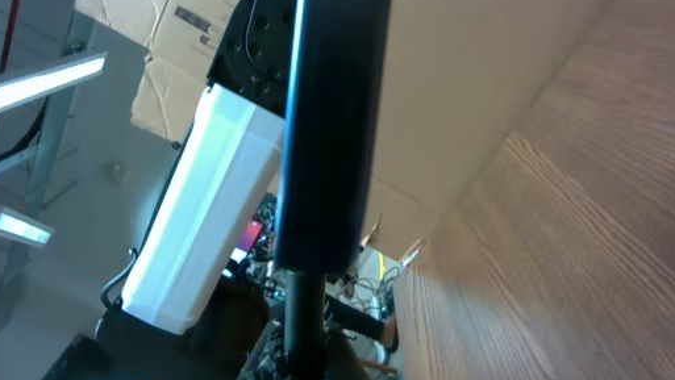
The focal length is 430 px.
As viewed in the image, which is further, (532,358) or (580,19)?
(580,19)

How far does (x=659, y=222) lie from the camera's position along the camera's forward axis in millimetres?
461

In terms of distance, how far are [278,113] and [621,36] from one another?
0.683 m

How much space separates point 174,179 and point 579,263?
1.596ft

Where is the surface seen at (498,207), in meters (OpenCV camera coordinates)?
(0.277, 0.029, 0.755)

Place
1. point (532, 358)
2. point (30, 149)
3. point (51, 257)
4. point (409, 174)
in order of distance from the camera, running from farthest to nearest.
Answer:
point (51, 257) → point (30, 149) → point (409, 174) → point (532, 358)

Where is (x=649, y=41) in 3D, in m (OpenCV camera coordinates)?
(0.439, -0.210, 0.617)

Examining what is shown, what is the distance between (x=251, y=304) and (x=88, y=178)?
443.9cm

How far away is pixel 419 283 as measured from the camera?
87.9cm

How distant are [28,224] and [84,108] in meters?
1.140

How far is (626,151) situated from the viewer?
550mm

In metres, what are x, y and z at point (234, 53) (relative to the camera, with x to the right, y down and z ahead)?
(-0.052, -0.069, 0.212)

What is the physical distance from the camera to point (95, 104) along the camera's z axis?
378.7cm

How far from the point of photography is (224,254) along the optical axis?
271 mm

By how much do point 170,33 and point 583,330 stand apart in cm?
77.4

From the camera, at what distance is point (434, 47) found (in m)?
0.798

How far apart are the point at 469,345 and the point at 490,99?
0.456m

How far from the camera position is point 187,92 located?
0.794m

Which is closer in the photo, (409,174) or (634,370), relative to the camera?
(634,370)

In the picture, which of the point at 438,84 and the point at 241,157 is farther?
the point at 438,84

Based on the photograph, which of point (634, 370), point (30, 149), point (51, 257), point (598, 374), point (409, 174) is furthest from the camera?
point (51, 257)

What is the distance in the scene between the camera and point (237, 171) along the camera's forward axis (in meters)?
0.244

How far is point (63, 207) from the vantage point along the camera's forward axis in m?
4.196
